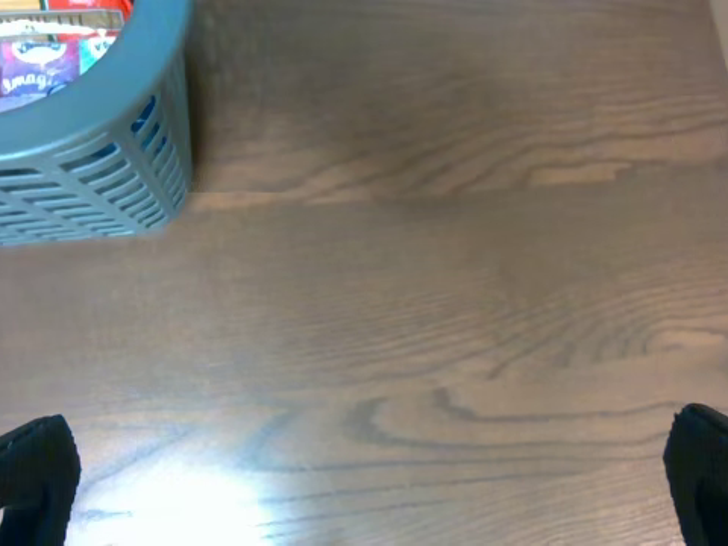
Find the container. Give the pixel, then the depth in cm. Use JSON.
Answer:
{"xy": [61, 173], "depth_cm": 22.5}

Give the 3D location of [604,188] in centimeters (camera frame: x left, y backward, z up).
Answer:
(-24.7, -49.7, 8.6)

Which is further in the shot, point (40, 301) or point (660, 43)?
point (660, 43)

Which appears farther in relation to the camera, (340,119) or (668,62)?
(668,62)

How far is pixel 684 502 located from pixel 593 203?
0.455 meters

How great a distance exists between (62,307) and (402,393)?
0.965ft

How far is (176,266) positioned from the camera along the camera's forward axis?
42.7cm

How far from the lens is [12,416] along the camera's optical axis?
0.390 meters

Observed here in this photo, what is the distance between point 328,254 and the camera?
0.447 meters

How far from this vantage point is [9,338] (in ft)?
1.310

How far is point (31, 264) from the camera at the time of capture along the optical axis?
411 mm

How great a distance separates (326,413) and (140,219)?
21.5cm

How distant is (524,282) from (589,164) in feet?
0.484

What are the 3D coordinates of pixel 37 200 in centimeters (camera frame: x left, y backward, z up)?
(17.2, -26.0, 3.8)

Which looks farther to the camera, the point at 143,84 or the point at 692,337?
the point at 692,337

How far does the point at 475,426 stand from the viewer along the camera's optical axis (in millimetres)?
439

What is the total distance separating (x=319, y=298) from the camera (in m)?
0.439

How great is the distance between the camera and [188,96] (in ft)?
1.485
